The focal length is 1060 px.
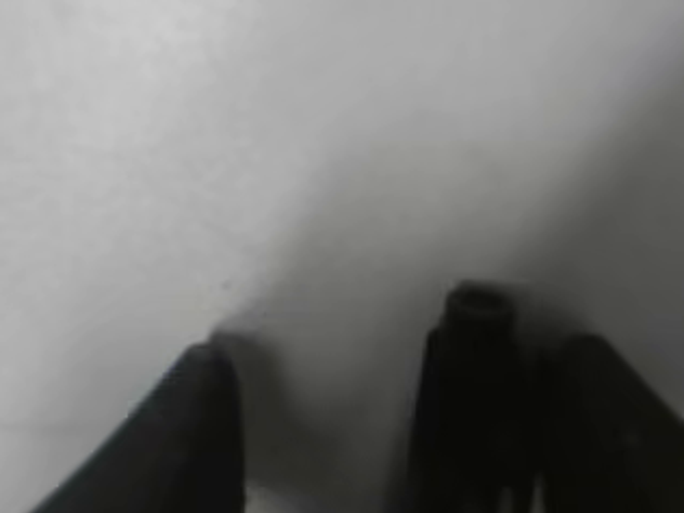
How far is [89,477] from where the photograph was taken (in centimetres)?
9.1

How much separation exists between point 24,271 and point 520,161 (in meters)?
0.049

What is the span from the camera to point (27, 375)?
0.110 meters

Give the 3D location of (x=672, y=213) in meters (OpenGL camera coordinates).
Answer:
(0.030, 0.004, -0.096)

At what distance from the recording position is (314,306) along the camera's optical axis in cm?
10.4

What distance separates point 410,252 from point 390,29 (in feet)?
0.070

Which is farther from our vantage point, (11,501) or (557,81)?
(11,501)

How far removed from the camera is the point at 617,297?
0.328 ft

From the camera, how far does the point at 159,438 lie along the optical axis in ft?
0.315

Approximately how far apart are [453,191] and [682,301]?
0.024 metres

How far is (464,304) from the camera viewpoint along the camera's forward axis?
102mm

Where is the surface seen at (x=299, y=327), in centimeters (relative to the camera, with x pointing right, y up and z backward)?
(-0.4, -0.7, -10.5)

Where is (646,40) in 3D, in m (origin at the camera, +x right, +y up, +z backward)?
(0.026, 0.019, -0.090)

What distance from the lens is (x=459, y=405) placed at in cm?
10.4

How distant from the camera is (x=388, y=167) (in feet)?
0.319

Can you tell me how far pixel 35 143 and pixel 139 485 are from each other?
3.3cm

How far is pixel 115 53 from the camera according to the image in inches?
3.78

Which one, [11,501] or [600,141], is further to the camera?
[11,501]

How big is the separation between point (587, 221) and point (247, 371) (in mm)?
37
